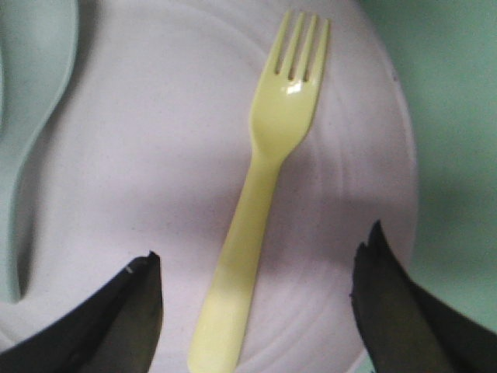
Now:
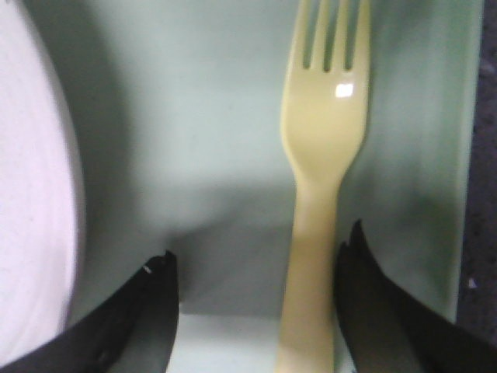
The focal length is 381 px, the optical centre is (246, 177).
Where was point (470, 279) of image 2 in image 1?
out of view
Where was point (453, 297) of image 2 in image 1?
out of view
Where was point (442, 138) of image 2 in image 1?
out of view
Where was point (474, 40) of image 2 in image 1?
out of view
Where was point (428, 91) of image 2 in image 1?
out of view
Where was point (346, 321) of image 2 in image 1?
on the gripper
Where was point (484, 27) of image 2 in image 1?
out of view
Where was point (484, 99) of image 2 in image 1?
out of view
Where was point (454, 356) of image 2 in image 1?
on the gripper
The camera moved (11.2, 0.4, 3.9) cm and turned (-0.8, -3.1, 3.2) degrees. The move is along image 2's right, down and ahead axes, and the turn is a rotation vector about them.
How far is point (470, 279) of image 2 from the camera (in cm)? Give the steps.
Same point in image 1: out of view, so can't triangulate
Depth: about 12.5 cm
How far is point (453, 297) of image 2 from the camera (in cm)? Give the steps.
Same point in image 1: out of view, so can't triangulate
Depth: about 12.6 cm
